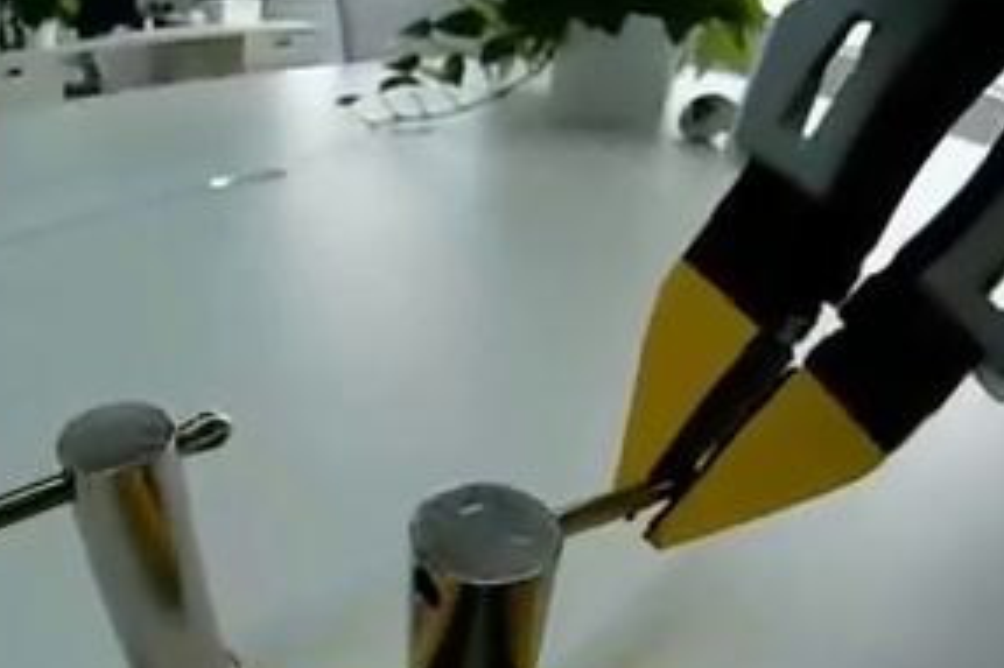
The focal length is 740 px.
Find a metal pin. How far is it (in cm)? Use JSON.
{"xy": [488, 543], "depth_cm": 9.0}
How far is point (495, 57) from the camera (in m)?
0.662
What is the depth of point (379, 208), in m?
0.440
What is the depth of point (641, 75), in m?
0.722
